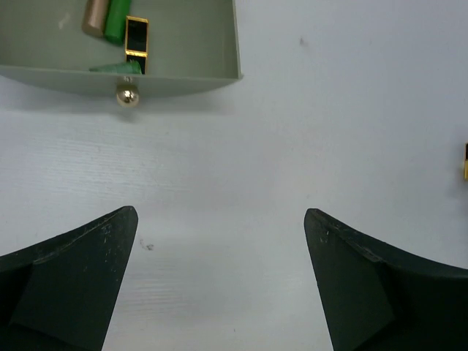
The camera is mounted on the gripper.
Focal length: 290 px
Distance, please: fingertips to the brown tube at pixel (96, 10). About 25.9 cm from the brown tube at pixel (96, 10).
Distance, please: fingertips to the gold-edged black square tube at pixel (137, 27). About 24.2 cm from the gold-edged black square tube at pixel (137, 27).
